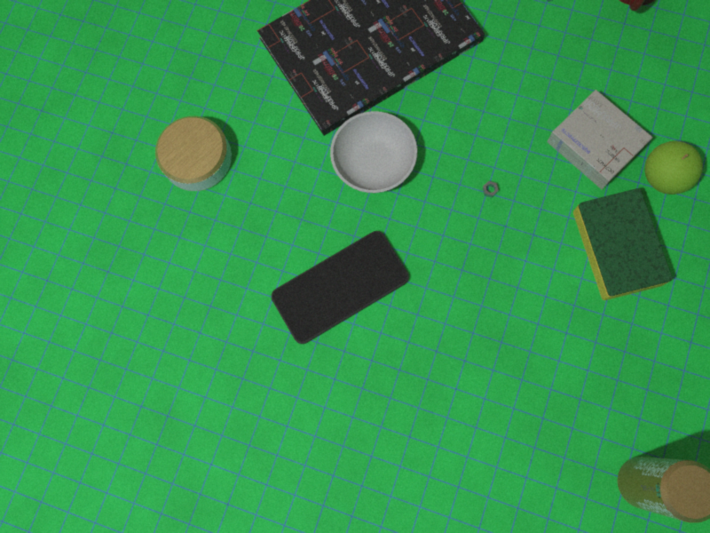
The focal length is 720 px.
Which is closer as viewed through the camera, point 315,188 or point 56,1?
point 315,188

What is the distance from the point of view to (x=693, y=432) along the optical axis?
769mm

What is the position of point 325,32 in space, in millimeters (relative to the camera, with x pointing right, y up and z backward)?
(-37, 288, -883)

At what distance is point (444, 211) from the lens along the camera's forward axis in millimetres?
840

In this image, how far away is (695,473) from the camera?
2.077 feet

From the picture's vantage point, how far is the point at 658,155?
2.608 feet

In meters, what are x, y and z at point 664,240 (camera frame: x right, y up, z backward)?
(0.354, 0.030, -0.819)

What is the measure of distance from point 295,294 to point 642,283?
0.38 metres

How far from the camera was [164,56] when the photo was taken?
2.976ft

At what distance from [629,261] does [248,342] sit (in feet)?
1.42

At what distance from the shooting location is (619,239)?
791 millimetres

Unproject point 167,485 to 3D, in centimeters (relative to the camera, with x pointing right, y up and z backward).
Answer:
(-20.6, -24.0, -78.5)

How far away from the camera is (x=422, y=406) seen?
79.0cm

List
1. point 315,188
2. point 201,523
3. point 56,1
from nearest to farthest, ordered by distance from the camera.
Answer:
point 201,523 → point 315,188 → point 56,1

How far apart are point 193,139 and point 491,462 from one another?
498 mm

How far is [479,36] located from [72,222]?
542 millimetres

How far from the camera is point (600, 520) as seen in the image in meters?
0.75

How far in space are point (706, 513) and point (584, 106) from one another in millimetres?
452

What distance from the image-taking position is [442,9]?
34.70 inches

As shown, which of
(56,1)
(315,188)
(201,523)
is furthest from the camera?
(56,1)

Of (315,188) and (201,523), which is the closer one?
(201,523)

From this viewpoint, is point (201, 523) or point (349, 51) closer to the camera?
point (201, 523)

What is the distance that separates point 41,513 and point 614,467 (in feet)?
2.05
